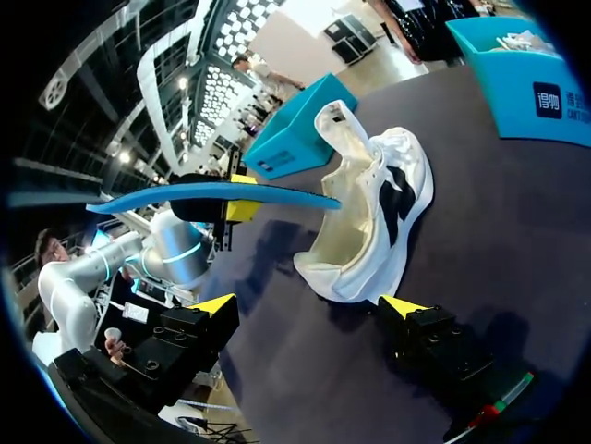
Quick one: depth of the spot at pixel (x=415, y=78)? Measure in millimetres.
Estimated at 377 millimetres.
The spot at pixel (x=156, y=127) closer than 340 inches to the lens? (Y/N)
Y
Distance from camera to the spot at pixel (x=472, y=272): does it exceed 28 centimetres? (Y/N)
N
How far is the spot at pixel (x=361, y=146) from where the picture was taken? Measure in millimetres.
Around 228 millimetres.
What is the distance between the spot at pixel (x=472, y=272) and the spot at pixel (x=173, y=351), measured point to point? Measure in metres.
About 0.250 metres apart.
